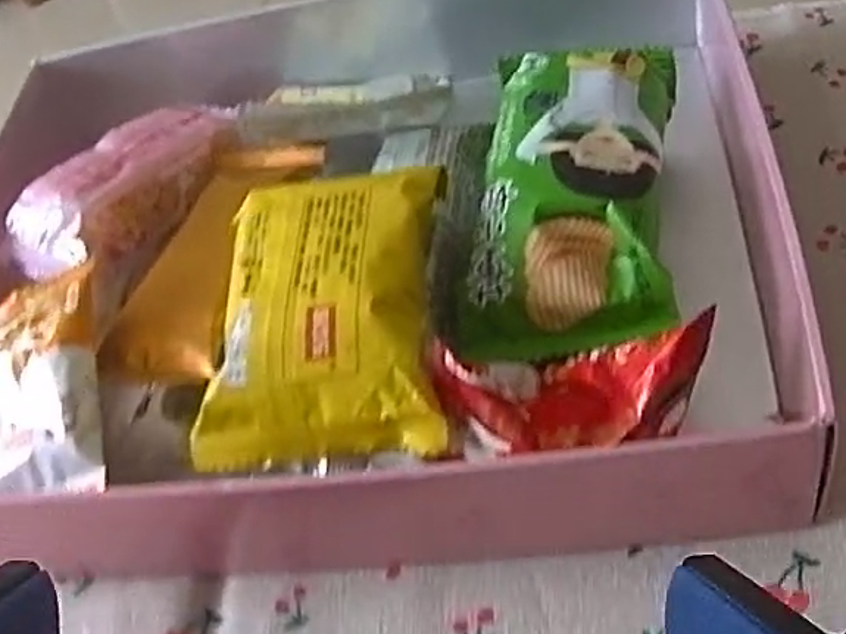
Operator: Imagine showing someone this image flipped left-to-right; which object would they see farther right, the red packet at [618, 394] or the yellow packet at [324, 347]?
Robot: the yellow packet
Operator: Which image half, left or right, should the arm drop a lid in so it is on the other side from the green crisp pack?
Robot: left
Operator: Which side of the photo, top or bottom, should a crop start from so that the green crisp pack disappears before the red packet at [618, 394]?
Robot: top
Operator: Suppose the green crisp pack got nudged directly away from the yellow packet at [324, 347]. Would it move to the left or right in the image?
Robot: right
